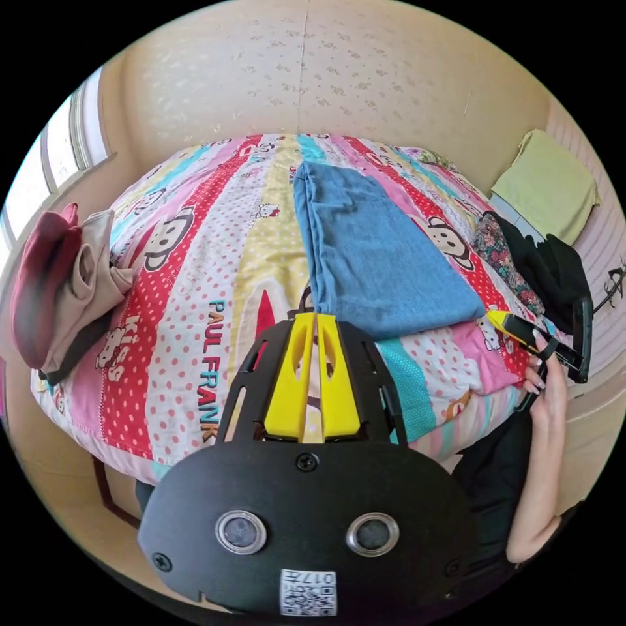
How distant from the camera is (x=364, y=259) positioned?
0.33 meters

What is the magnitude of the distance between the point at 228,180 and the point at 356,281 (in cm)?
59.5

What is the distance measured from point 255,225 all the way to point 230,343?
280 millimetres

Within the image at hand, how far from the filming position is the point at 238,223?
37.2 cm

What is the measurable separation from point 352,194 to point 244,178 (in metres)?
0.37

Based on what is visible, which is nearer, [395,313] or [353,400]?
[353,400]

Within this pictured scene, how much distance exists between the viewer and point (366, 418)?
0.210 ft

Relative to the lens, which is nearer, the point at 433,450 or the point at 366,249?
the point at 433,450

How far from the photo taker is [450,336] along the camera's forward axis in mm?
275

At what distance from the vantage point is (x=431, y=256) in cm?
35.9

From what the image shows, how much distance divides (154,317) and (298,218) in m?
0.35

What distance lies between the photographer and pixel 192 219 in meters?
0.38

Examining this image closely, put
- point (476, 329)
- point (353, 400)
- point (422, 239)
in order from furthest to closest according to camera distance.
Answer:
1. point (422, 239)
2. point (476, 329)
3. point (353, 400)

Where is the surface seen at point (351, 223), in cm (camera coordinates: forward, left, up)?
(38.5, -8.5, 22.1)

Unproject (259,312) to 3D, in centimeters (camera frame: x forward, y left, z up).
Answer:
(26.5, 8.1, 1.1)

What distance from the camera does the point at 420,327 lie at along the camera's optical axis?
0.26 m

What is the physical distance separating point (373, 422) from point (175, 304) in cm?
33.7

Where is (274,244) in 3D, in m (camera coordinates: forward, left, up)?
(0.341, 0.080, 0.149)

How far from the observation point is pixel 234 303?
0.886 feet

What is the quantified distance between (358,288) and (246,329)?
0.596 feet

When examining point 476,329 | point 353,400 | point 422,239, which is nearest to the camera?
point 353,400

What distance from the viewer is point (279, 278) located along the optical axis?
292mm
